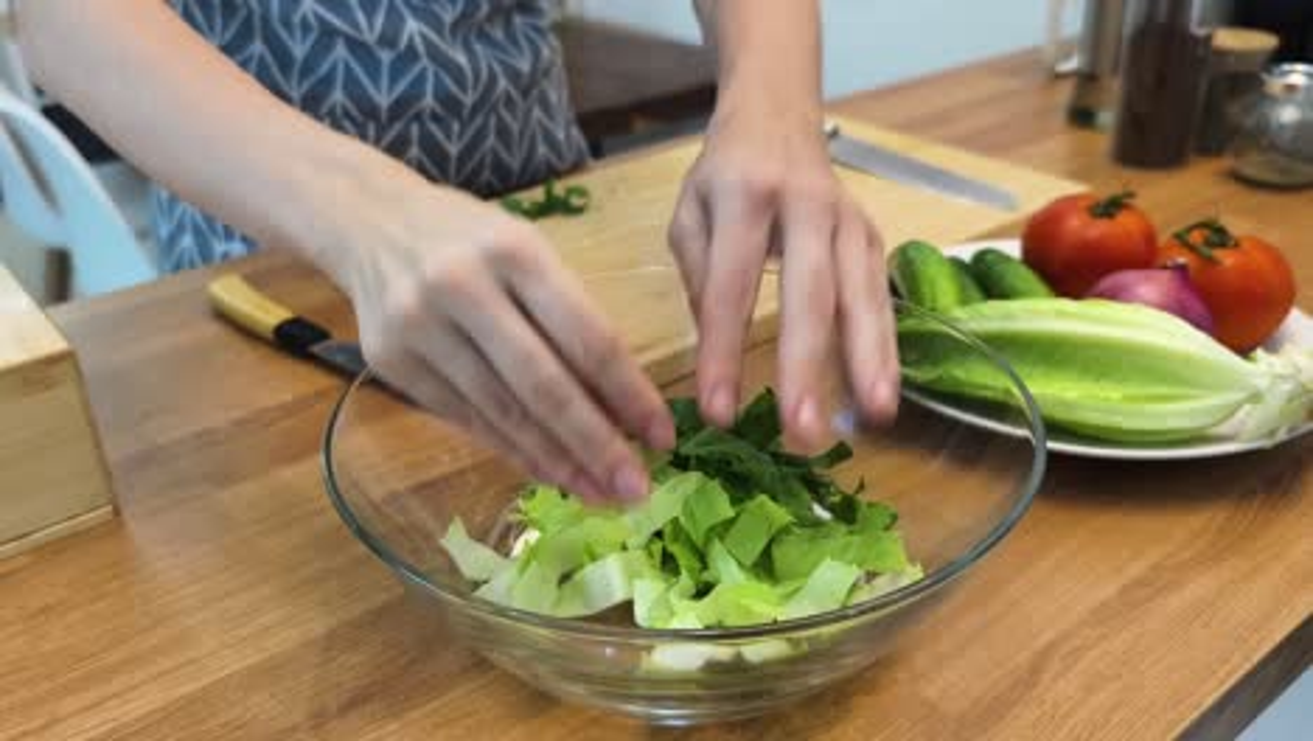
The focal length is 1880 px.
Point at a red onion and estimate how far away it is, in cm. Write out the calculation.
Position in the image: (1157, 293)
Edges: (1098, 282), (1207, 307)
Size in pixels = sqrt((1207 - 1098)^2 + (307 - 282)^2) = 112 px
Physical size: about 4.9 cm
Depth = focal length * physical size / size in pixels = 1880 * 4.9 / 112 = 82.2 cm
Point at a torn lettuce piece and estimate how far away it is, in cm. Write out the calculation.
Position in the image: (837, 548)
Edges: (772, 551), (904, 548)
Size in pixels = sqrt((904 - 772)^2 + (551 - 548)^2) = 132 px
Physical size: about 4.8 cm
Depth = focal length * physical size / size in pixels = 1880 * 4.8 / 132 = 68.4 cm
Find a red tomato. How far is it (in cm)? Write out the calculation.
Position in the image: (1087, 239)
Edges: (1022, 254), (1154, 231)
Size in pixels = sqrt((1154 - 1022)^2 + (254 - 231)^2) = 134 px
Physical size: about 6.3 cm
Depth = focal length * physical size / size in pixels = 1880 * 6.3 / 134 = 88.4 cm
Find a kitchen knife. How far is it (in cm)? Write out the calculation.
Position in the image: (913, 172)
Edges: (826, 136), (1019, 206)
Size in pixels = sqrt((1019 - 826)^2 + (206 - 136)^2) = 205 px
Physical size: about 12.1 cm
Depth = focal length * physical size / size in pixels = 1880 * 12.1 / 205 = 111.0 cm
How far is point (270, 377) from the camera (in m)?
0.880
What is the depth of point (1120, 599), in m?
0.719
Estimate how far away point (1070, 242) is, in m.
0.882
